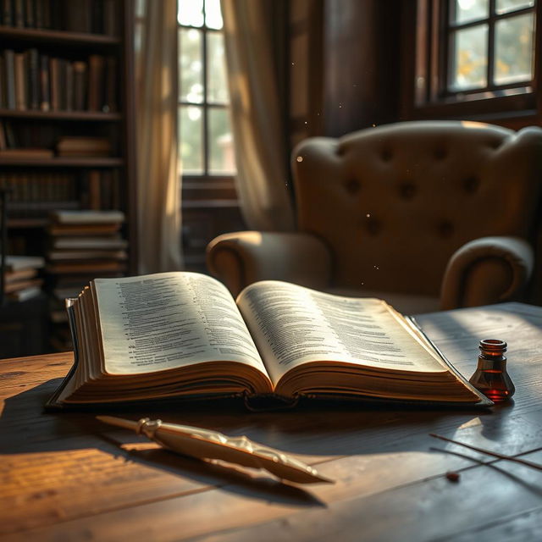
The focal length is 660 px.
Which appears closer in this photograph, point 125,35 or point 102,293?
point 102,293

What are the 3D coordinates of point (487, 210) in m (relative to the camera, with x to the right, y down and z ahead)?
(0.72, -0.20, 2.21)

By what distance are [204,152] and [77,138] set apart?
2.35 feet

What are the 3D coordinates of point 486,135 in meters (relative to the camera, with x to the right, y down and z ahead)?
(0.75, -0.47, 2.29)

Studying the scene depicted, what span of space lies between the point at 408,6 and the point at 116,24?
131cm

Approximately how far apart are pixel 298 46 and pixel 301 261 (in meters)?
1.40

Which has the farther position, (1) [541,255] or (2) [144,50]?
(2) [144,50]

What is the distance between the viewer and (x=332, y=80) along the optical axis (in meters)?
3.09

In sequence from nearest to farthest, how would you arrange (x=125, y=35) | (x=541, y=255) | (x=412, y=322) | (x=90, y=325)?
(x=90, y=325), (x=412, y=322), (x=541, y=255), (x=125, y=35)

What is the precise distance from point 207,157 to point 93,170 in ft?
2.16

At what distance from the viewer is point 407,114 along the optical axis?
3086 mm

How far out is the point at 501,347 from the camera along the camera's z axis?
81 centimetres

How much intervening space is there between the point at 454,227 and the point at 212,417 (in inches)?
67.7

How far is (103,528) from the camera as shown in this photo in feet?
1.68

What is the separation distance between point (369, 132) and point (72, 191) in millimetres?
1326

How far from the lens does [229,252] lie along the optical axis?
2.17 m

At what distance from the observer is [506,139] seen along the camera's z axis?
2.26m

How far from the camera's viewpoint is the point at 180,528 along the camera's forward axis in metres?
0.51

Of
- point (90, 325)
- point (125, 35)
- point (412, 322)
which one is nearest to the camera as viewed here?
point (90, 325)

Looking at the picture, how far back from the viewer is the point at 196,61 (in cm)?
324

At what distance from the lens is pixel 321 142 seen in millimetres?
2580

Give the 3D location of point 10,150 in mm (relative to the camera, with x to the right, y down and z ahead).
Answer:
(-1045, -484, 2656)

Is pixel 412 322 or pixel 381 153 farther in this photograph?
pixel 381 153
